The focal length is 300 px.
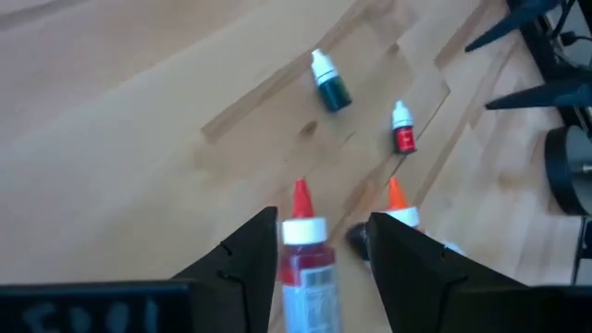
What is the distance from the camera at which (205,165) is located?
0.173 metres

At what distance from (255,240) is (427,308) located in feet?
0.141

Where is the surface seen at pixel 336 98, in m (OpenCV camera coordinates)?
(0.028, -0.055, 0.226)

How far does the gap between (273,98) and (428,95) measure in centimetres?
19.8

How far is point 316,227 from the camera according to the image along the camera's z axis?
0.174 meters

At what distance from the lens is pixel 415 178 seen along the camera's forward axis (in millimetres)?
283

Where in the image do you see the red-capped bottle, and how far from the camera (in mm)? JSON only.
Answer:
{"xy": [301, 250], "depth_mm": 170}

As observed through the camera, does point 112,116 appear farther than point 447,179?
No

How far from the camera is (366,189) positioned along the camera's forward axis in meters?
0.243

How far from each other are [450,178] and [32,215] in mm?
333

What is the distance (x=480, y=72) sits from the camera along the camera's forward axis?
1.321 feet

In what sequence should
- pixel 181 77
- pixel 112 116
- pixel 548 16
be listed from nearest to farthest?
pixel 112 116
pixel 181 77
pixel 548 16

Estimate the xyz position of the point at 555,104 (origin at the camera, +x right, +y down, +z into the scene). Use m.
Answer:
(0.177, -0.045, 0.204)

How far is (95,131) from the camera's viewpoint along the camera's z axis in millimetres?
146

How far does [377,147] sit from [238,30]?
14.5 centimetres

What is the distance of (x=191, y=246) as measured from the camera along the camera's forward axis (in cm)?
16.1

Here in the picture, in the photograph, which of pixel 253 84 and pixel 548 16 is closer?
pixel 253 84

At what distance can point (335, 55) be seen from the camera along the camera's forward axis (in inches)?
9.93
